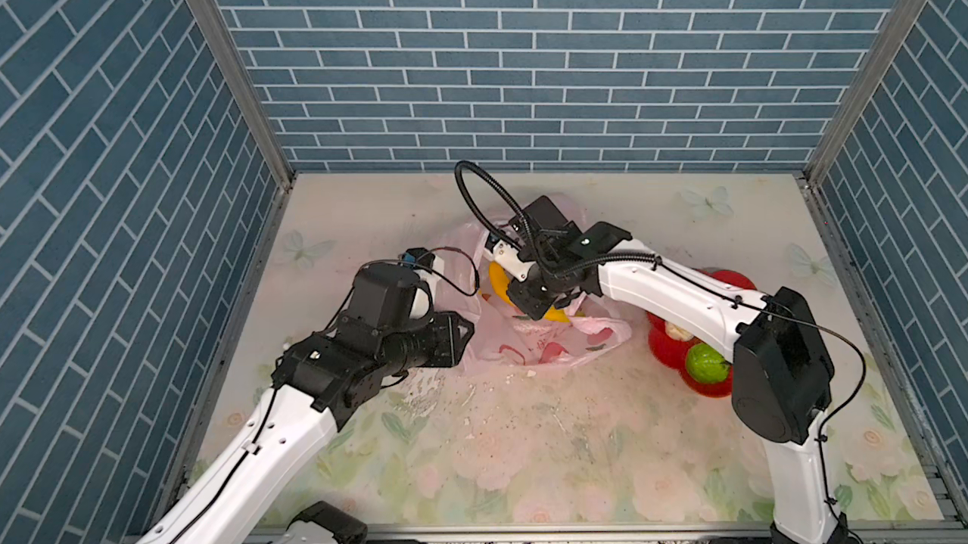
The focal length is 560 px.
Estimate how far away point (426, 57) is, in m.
1.046
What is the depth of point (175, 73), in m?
0.899
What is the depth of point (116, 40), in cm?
76.2
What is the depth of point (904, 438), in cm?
87.9
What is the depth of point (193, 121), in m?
0.943
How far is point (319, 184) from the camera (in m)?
1.233
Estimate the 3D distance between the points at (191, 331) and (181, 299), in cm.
6.2
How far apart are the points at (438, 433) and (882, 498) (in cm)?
66.8
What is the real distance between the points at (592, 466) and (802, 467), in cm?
34.6
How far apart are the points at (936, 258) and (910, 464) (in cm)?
32.7
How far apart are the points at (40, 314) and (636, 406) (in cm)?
80.5
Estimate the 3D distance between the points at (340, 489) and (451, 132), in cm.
69.8
